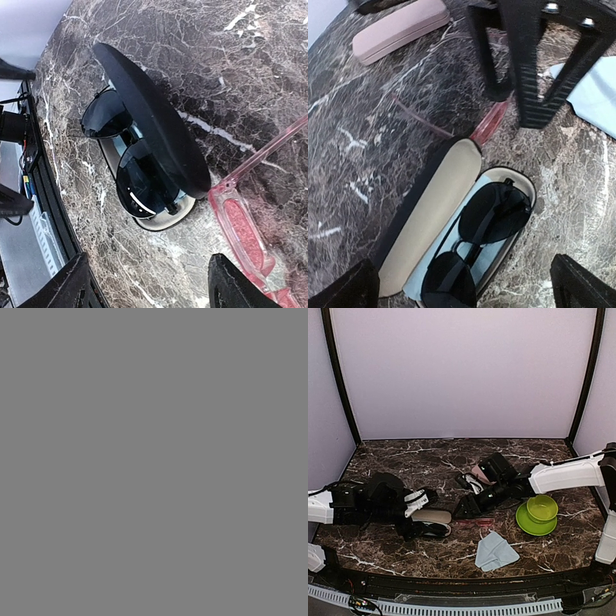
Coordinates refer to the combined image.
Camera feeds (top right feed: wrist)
L/R offset to the black sunglasses at (x=479, y=235) from the tips (cm)?
-> right by 1.3 centimeters
Follow the gripper's pointing line: does it get within 2.6 centimeters of the open black case at (x=523, y=182)?
a) Yes
b) No
-> b
If the end effector travels 13 centimeters straight along where it's pointed, does it stop short of the open black case at (x=523, y=182)?
a) No
b) Yes
-> a
How far forward is the black sunglasses at (x=479, y=235), measured from the fingertips along where the gripper points?
a) 74.0 centimeters
b) 7.1 centimeters
c) 33.8 centimeters
d) 15.4 centimeters
-> b
